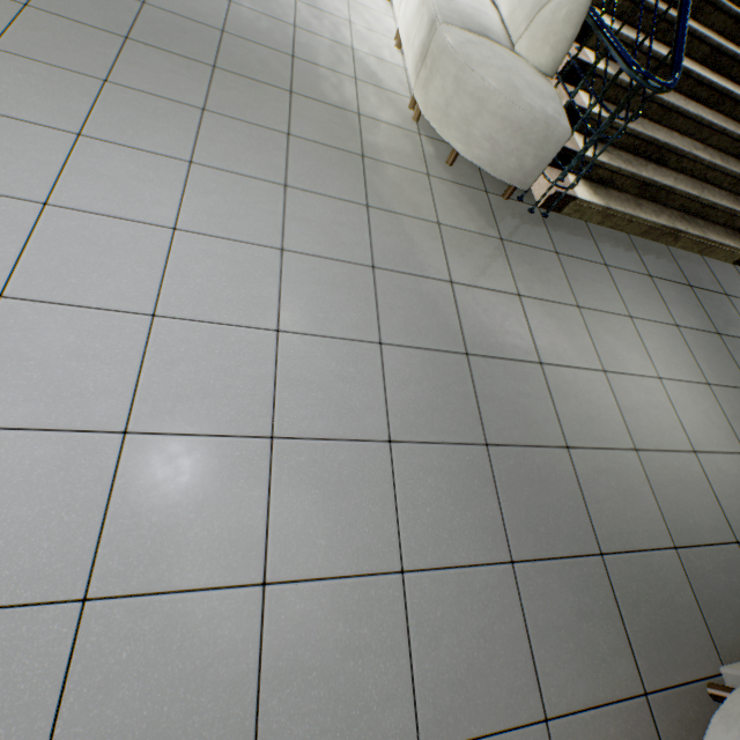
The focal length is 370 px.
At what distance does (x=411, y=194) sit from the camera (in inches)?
98.7

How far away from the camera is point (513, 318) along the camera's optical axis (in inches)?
89.4

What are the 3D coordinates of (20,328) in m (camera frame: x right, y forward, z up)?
(-1.26, 1.34, 0.15)

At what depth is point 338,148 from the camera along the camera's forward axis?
2477 millimetres

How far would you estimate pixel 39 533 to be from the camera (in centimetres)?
110

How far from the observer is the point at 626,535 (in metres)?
1.80

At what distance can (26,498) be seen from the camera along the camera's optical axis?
1.13 metres

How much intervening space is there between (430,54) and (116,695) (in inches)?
144

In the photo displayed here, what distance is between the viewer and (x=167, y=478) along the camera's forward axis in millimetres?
1274

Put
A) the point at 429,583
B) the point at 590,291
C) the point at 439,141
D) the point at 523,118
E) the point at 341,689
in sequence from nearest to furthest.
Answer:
1. the point at 341,689
2. the point at 429,583
3. the point at 523,118
4. the point at 590,291
5. the point at 439,141

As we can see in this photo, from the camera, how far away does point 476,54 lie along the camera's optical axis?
238 centimetres

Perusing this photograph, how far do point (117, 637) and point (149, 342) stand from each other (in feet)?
3.20

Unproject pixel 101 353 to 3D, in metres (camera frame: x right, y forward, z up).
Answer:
(-1.01, 1.39, 0.06)

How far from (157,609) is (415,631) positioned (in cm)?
85

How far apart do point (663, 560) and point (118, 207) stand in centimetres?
309

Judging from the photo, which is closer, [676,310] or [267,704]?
[267,704]

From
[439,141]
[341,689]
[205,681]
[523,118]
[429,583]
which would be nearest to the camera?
[205,681]

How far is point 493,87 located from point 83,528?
307 cm

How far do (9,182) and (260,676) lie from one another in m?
2.17

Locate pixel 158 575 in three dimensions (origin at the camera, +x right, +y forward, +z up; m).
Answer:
(-0.65, 1.15, -0.64)

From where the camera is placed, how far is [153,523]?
1.20 metres

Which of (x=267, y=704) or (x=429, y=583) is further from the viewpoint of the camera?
(x=429, y=583)
